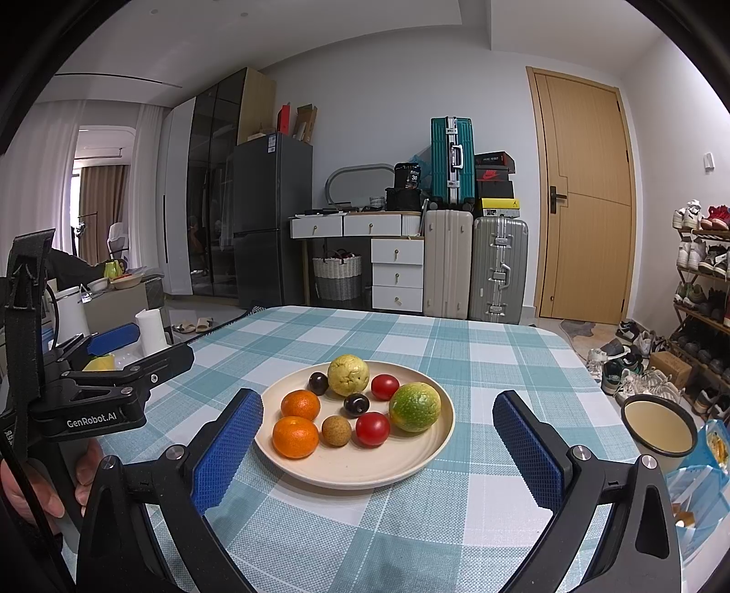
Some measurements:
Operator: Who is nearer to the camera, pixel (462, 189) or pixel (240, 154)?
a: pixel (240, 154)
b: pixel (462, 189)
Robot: b
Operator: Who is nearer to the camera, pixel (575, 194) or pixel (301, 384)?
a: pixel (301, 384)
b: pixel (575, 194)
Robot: a
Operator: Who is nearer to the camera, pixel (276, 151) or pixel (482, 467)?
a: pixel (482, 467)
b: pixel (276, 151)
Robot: a
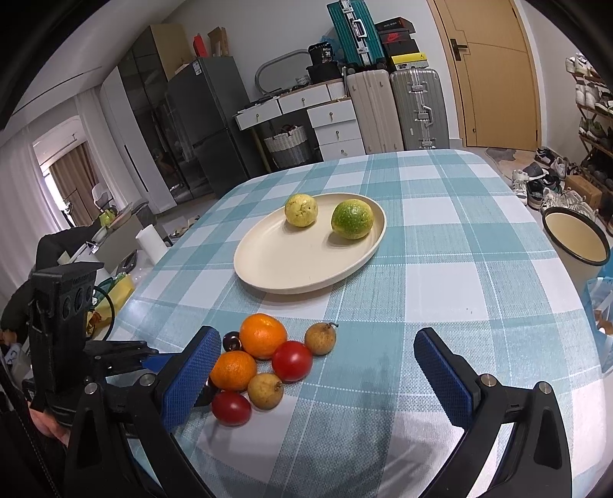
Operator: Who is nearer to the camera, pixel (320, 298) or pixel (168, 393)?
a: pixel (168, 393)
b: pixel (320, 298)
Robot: a
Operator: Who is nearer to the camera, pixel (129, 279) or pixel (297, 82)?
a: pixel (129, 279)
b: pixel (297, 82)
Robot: a
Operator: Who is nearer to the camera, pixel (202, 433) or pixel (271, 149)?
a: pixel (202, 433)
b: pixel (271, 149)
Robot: a
